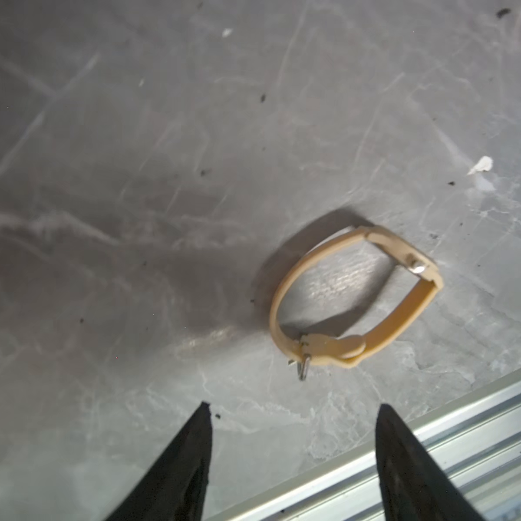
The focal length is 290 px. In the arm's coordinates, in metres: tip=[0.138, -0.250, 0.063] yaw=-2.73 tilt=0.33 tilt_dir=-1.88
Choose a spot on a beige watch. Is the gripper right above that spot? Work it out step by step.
Beige watch: at (316, 350)
Going straight down, the gripper lands at: (277, 351)
Error right in the image ≈ 0.016 m
Error up in the image ≈ 0.003 m
Image right, in the arm's axes = (cos(yaw), sin(yaw)) = (cos(-2.73), sin(-2.73)) = (-0.916, -0.400)
Image up, in the arm's axes = (-sin(yaw), cos(yaw)) = (0.400, -0.916)
Move = error right × image right + error up × image up = 0.016 × (-0.916, -0.400) + 0.003 × (0.400, -0.916) = (-0.013, -0.009) m
New position = tip + move = (0.138, -0.250) + (-0.013, -0.009) = (0.125, -0.259) m
Distance to move = √((-0.013)² + (-0.009)²) = 0.016 m
Lined up (within 0.02 m)? 0.016 < 0.02, so yes
